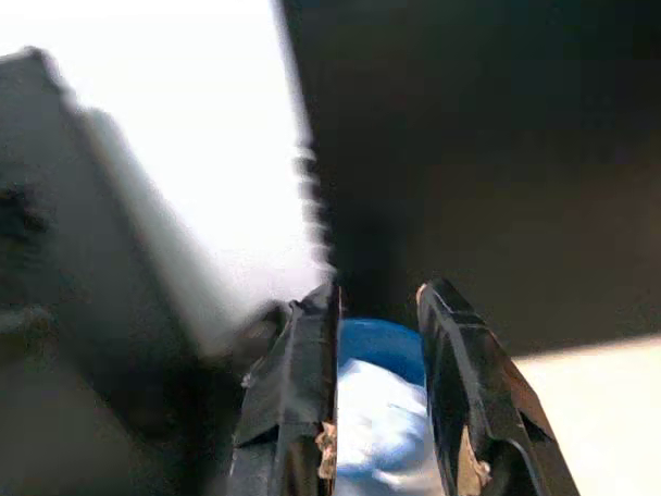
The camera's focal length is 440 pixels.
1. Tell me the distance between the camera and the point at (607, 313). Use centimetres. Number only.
83.6
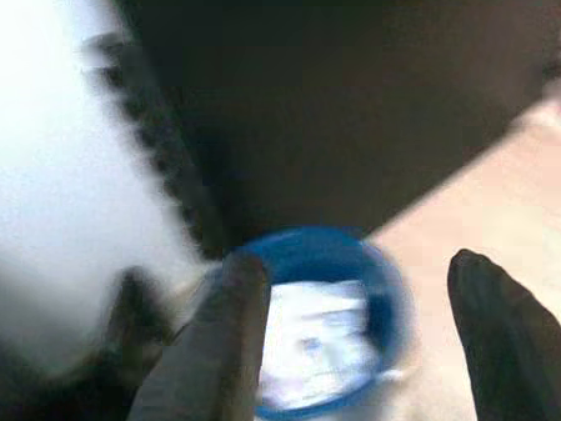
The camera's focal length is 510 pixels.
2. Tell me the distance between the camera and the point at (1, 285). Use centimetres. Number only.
78.8
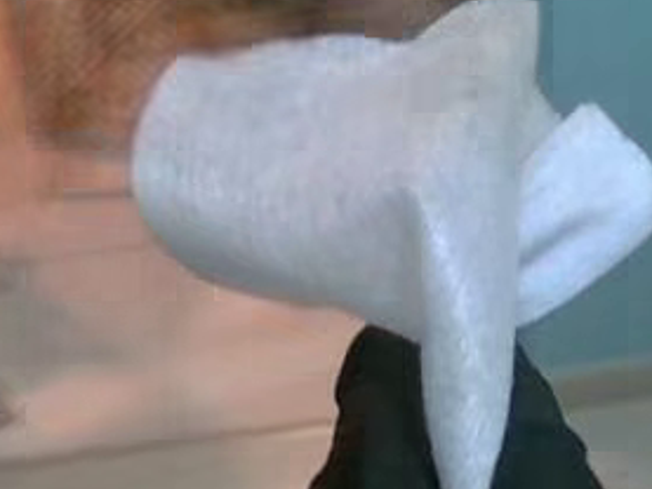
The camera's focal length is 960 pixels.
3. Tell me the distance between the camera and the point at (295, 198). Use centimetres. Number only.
8.8
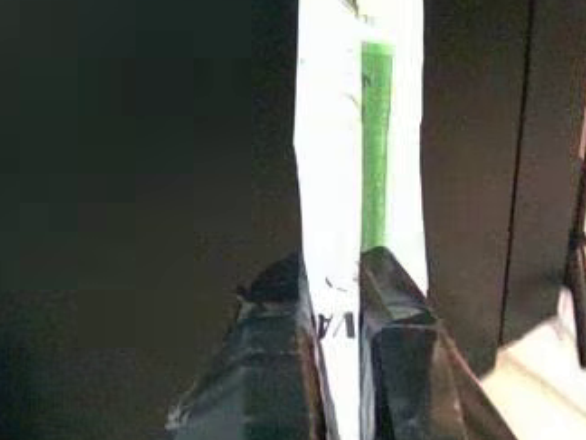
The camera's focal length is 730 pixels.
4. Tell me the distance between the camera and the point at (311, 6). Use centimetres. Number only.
8.7
